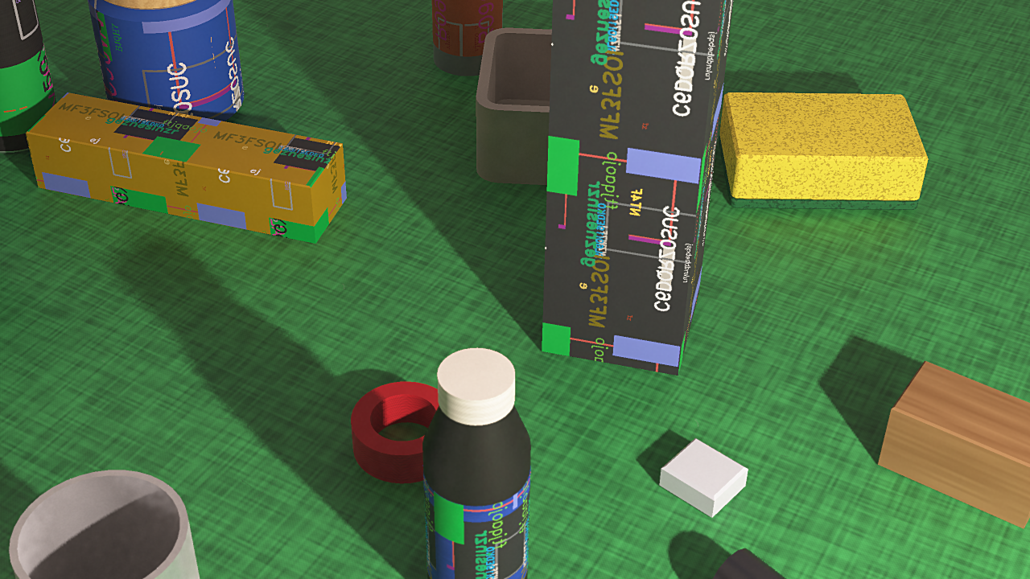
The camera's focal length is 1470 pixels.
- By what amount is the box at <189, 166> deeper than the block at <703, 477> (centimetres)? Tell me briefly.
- About 14.8 cm further away.
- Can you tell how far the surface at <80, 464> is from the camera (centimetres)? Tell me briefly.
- It's about 70.0 cm away.
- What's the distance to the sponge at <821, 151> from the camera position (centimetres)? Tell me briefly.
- Depth: 84.8 cm.
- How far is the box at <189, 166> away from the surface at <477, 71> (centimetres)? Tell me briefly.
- About 23.2 cm, straight-line.
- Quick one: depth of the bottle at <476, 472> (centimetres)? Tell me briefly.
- 57.2 cm, roughly.
